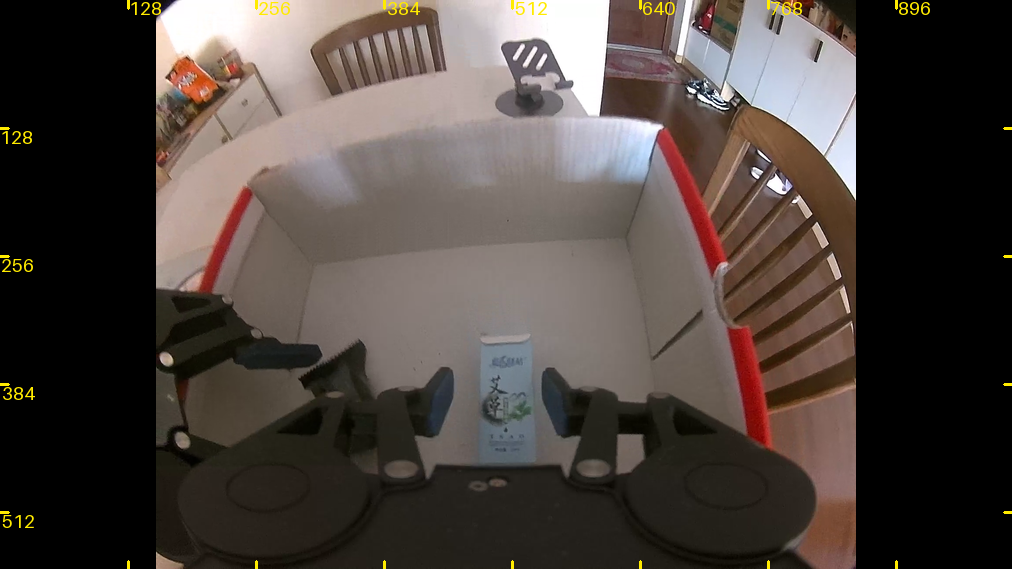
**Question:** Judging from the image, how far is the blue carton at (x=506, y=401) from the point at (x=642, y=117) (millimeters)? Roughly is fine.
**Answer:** about 1918 mm

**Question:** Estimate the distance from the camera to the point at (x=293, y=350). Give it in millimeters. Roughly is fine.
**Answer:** about 164 mm

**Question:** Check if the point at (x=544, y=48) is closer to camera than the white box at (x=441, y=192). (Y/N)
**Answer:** N

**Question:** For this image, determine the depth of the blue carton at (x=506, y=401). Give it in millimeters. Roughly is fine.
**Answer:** about 138 mm

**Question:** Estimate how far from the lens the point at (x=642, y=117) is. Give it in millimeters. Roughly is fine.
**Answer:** about 1506 mm

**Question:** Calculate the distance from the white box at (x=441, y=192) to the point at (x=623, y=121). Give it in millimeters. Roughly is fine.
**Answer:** about 119 mm

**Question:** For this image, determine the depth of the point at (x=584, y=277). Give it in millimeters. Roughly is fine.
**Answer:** about 232 mm

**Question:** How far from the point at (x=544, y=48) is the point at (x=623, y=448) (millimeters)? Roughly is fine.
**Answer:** about 397 mm

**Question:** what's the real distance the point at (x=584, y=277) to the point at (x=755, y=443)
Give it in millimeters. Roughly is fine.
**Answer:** about 185 mm

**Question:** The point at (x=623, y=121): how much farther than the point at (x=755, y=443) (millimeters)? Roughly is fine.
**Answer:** about 97 mm

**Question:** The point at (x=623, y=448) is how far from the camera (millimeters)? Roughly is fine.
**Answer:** about 164 mm

